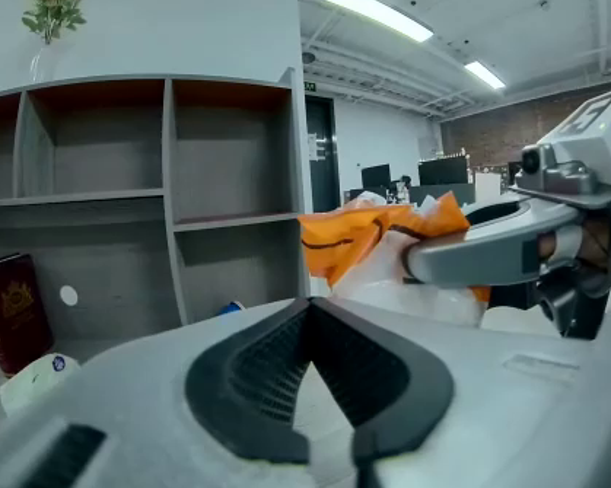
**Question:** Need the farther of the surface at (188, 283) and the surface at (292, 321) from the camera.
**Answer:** the surface at (188, 283)

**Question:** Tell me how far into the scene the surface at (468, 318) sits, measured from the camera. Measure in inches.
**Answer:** 4.7 inches

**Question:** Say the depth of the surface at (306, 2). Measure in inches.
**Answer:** 50.8 inches

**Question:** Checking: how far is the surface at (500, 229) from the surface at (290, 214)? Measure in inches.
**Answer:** 15.1 inches

